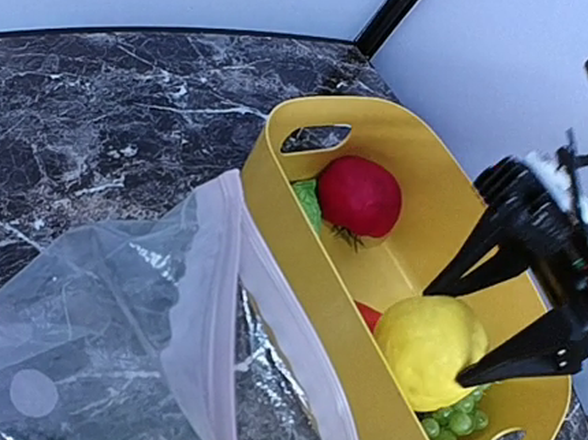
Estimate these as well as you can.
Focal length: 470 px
How far is pixel x=112, y=355 from me, looking through this camera, in cm?
It's roughly 28.5 centimeters from the lens.
Find the distance between the red round fruit at pixel x=358, y=196 and the camera. (in cm)
Roughly 41.3 centimeters from the viewpoint.
Please compute the straight-line distance between the red round fruit at pixel x=358, y=196 and pixel x=423, y=137. (in cm)
My estimate is 8.8 centimeters.
